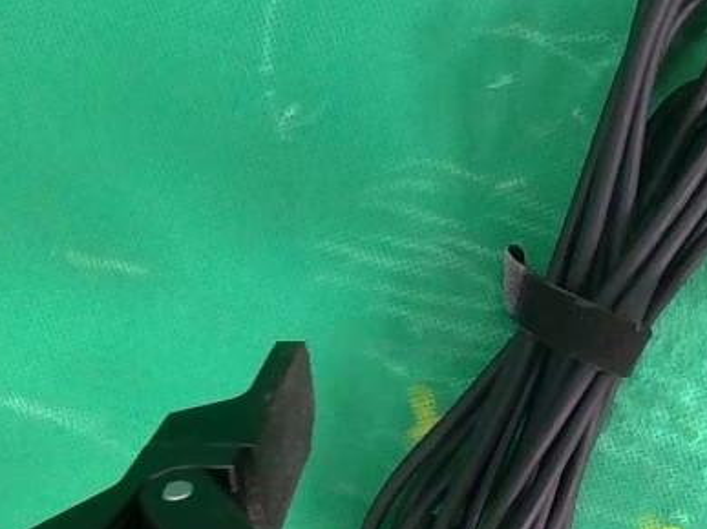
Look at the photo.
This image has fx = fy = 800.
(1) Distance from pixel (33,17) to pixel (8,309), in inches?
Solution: Straight line: 3 inches.
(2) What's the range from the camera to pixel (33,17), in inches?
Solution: About 9 inches from the camera.
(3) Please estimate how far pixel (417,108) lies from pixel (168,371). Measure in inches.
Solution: About 4 inches.
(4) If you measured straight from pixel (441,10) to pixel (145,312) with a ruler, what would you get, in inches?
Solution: About 5 inches.
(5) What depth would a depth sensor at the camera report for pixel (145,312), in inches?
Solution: Its depth is about 9 inches.
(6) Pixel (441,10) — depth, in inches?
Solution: Close to 8 inches.
